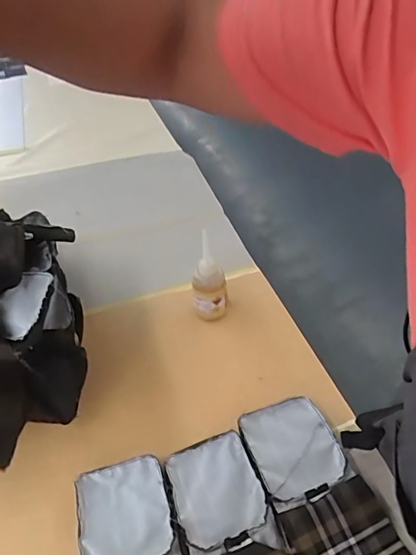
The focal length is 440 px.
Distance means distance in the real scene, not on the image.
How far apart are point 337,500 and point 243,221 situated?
1.976 meters

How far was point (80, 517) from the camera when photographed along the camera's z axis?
55.2 cm

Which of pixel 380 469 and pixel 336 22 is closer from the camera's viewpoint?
pixel 336 22

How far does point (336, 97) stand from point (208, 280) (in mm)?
502

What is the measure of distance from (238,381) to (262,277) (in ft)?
0.753

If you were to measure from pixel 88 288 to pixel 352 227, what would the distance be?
58.62 inches

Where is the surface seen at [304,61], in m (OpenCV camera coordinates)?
(0.061, -0.136, 0.280)

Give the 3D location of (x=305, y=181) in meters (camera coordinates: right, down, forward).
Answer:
(0.524, -0.516, 2.395)

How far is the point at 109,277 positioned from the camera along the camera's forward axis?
1008 mm

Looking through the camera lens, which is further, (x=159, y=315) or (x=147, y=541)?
(x=159, y=315)

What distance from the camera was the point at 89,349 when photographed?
0.768 m

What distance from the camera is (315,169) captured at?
7.794 feet

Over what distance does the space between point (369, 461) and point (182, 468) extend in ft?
0.818

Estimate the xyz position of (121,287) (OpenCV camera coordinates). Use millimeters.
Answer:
(-199, 23, 1019)

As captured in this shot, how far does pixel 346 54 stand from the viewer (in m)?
0.262

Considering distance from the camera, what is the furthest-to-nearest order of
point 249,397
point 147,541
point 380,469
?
1. point 249,397
2. point 380,469
3. point 147,541

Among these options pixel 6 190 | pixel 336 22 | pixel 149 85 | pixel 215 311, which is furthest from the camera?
pixel 6 190

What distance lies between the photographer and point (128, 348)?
778 millimetres

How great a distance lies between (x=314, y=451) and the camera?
59.4 centimetres

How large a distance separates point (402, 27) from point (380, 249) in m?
1.831

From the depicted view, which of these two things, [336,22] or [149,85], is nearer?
[336,22]

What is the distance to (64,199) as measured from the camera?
1249 mm

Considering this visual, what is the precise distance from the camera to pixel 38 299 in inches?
23.33
